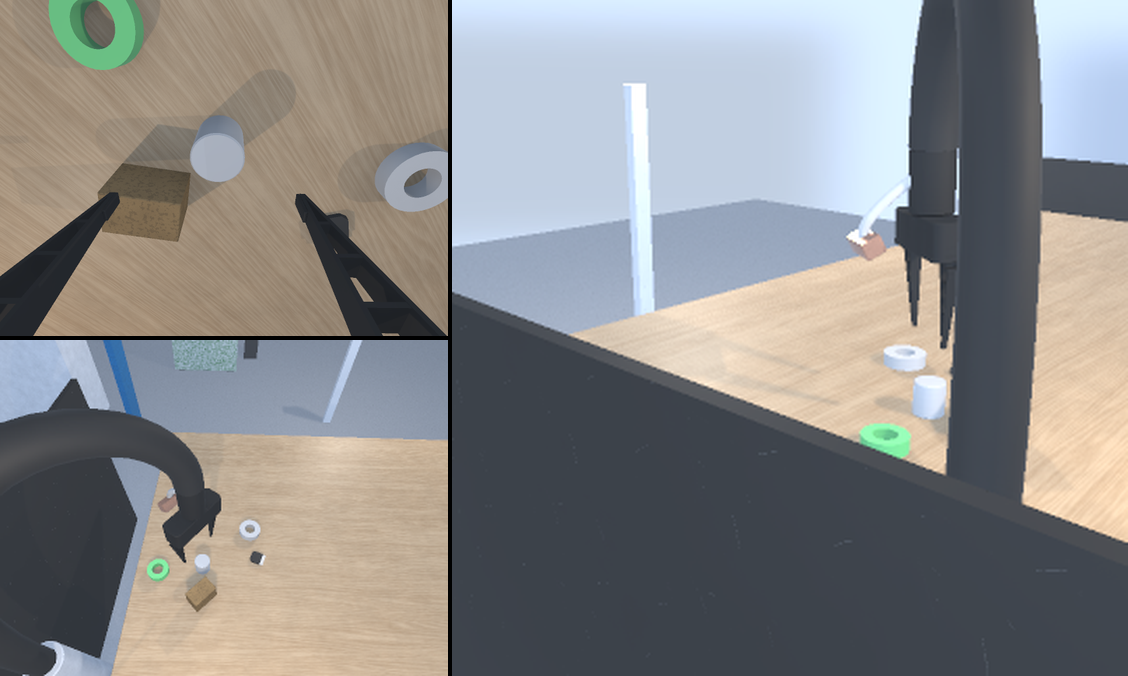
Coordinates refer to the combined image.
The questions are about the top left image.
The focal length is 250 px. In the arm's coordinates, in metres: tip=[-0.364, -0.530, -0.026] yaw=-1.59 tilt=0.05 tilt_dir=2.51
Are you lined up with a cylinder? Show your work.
Cylinder: at (218, 149)
Where the gripper would land: (214, 149)
Gap right in the image: about 0.003 m
Gap up in the image: about 0.000 m
Image right, in the arm's axes = (cos(yaw), sin(yaw)) = (cos(-1.59), sin(-1.59)) = (-0.019, -1.000)
Image up, in the arm's axes = (-sin(yaw), cos(yaw)) = (1.000, -0.019)
Move = gap right * image right + gap up * image up = 0.003 * (-0.019, -1.000) + 0.000 * (1.000, -0.019) = (0.000, -0.003) m
Goal = tip + move = (-0.364, -0.530) + (0.000, -0.003) = (-0.364, -0.533) m
Length of the move = sqrt(0.000^2 + (-0.003)^2) = 0.003 m
Lined up (within 0.02 m)? 0.003 < 0.02, so yes
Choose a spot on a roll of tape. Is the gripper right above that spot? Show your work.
Roll of tape: at (82, 42)
Where the gripper would land: (214, 149)
Gap right in the image: about -0.099 m
Gap up in the image: about 0.072 m
Image right, in the arm's axes = (cos(yaw), sin(yaw)) = (cos(-1.59), sin(-1.59)) = (-0.019, -1.000)
Image up, in the arm's axes = (-sin(yaw), cos(yaw)) = (1.000, -0.019)
Move = gap right * image right + gap up * image up = -0.099 * (-0.019, -1.000) + 0.072 * (1.000, -0.019) = (0.074, 0.098) m
Goal = tip + move = (-0.364, -0.530) + (0.074, 0.098) = (-0.290, -0.432) m
Length of the move = sqrt(0.074^2 + 0.098^2) = 0.123 m
Lined up (within 0.02 m)? 0.123 >= 0.02, so no
